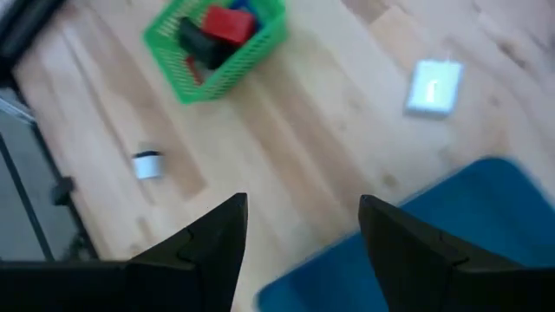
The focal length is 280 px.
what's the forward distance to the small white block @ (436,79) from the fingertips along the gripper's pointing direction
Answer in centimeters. ~16.5cm.
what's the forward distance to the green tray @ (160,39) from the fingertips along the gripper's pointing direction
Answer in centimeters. ~27.6cm.
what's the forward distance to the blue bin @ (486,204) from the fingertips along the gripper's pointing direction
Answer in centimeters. ~13.0cm.
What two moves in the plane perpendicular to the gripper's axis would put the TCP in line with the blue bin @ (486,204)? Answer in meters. Right by 0.182m / down by 0.076m.
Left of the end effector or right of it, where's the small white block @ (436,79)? Right.
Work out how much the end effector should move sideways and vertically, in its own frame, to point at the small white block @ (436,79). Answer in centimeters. Right by 13.2cm / up by 3.3cm.
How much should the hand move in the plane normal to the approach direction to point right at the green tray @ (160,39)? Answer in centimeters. Left by 15.4cm / up by 7.0cm.
